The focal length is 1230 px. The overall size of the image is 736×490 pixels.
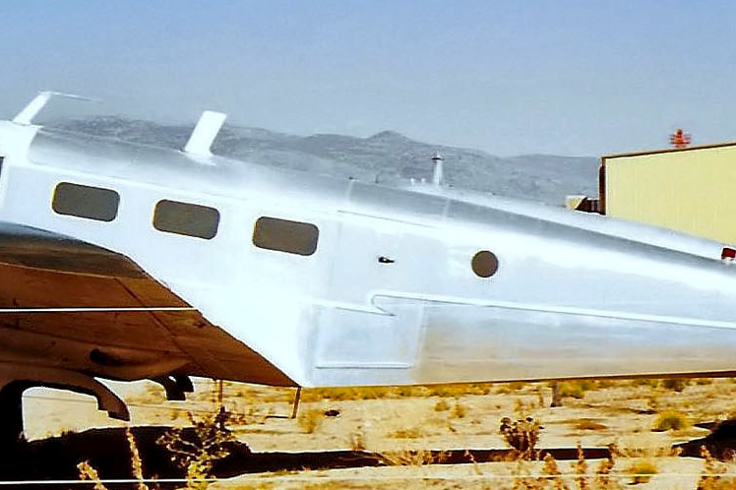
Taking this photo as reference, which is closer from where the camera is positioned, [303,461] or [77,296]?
[77,296]

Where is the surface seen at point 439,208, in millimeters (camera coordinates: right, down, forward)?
(598, -308, 10324)

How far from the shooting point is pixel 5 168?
9.92m

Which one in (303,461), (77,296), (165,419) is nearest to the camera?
(77,296)

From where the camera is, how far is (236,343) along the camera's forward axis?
989cm

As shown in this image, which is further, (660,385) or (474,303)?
(660,385)

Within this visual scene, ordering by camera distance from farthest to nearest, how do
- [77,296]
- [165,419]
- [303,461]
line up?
1. [165,419]
2. [303,461]
3. [77,296]

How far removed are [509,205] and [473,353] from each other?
1358mm

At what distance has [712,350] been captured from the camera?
10421mm

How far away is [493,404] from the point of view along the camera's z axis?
17.3 metres

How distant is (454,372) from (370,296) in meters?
0.98

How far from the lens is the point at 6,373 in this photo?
10.0 metres

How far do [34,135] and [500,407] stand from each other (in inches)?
348

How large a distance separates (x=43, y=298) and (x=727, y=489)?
5.40m

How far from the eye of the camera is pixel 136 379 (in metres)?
10.7

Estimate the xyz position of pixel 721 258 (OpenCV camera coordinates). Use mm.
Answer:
(3071, 117, 10683)

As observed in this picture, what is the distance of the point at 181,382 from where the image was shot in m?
11.5

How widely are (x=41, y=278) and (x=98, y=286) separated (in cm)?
43

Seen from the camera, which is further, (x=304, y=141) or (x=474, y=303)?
(x=304, y=141)

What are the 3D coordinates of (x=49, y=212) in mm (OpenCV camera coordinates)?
(-2531, -261, 9812)

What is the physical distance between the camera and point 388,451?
1291 cm

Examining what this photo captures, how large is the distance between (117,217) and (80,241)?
1.79 metres

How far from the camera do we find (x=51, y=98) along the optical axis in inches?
416
